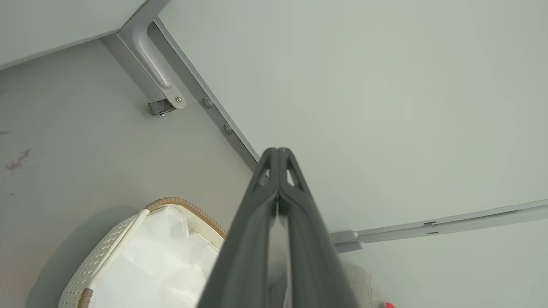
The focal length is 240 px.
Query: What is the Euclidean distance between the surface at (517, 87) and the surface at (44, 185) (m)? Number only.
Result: 0.916
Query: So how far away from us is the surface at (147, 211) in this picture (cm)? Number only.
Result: 36.9
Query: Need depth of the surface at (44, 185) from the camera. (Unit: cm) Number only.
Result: 38.8
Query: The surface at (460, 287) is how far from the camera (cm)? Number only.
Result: 98.9
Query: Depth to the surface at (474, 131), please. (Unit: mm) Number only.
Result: 569
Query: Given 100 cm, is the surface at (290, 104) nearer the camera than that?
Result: Yes.
